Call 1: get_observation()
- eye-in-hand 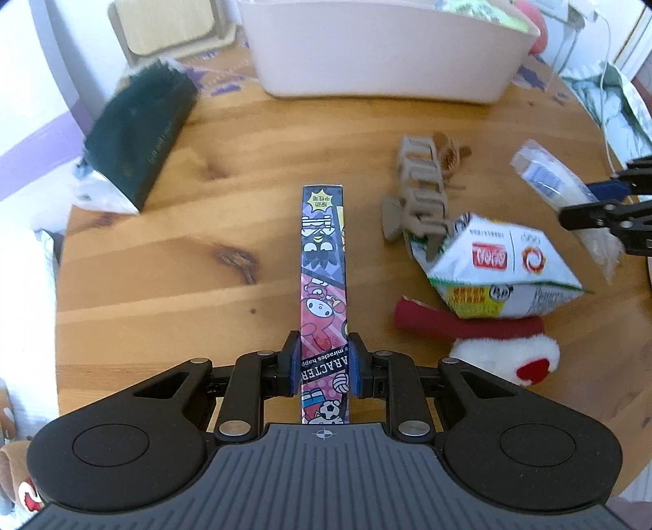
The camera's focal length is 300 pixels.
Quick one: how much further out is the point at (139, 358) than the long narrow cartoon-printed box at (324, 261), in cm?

3.7 cm

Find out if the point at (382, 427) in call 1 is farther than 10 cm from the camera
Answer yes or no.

No

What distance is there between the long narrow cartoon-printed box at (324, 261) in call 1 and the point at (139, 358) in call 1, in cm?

16.1 cm

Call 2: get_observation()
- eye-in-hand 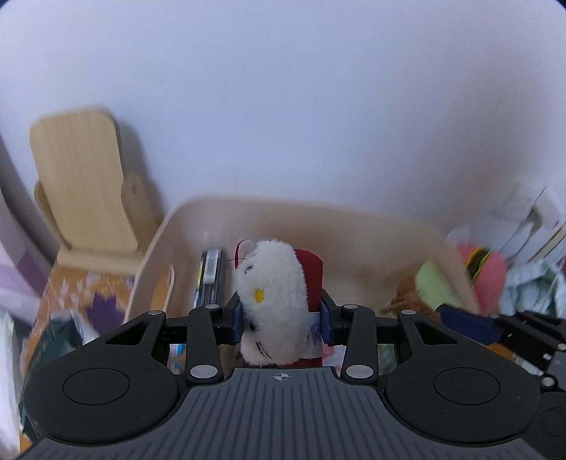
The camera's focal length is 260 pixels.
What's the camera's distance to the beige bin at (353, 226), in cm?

27.8 cm

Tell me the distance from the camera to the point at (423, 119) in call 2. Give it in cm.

24.0 cm

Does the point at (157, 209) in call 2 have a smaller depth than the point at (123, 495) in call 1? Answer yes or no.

No

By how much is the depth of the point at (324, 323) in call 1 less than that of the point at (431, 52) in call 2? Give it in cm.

3.8 cm

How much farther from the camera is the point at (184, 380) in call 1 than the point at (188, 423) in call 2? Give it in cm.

4.2 cm

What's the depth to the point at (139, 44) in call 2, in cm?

16.1 cm

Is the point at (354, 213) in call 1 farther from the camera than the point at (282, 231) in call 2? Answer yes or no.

No

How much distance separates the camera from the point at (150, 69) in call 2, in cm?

18.4 cm

